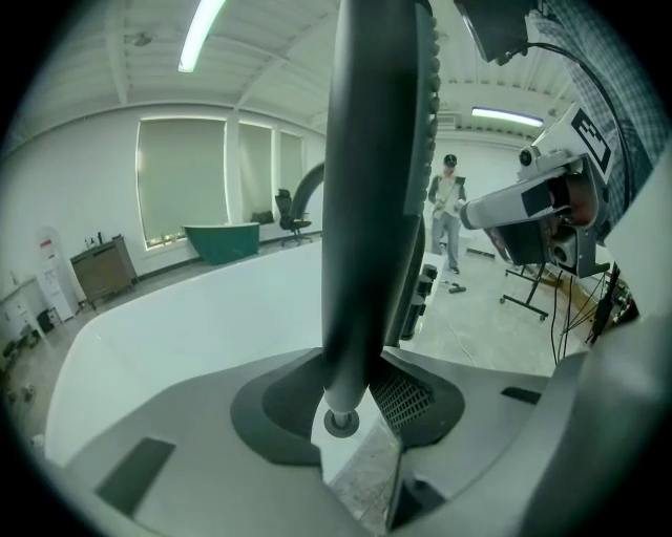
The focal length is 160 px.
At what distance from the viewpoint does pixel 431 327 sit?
3.526 ft

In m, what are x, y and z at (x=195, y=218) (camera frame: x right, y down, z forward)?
(-2.578, -0.845, 2.183)

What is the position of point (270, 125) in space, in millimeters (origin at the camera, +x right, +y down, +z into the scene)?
(-1491, -3010, 2548)

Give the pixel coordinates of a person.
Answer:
(448,210)

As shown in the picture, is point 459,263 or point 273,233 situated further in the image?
point 273,233

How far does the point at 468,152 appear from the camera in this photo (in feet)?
7.934

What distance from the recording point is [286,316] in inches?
33.77

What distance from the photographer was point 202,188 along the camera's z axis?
211.7 centimetres

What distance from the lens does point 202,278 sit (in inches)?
20.10

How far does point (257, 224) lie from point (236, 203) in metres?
0.804

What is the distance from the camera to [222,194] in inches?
96.27

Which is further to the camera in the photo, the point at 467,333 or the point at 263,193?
the point at 263,193

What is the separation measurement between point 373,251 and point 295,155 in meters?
4.293

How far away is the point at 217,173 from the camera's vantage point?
2249mm

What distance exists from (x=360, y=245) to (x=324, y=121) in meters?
4.068

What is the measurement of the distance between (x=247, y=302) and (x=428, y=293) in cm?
73.2

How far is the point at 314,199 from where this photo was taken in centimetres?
399.7

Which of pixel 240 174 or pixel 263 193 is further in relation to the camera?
pixel 263 193
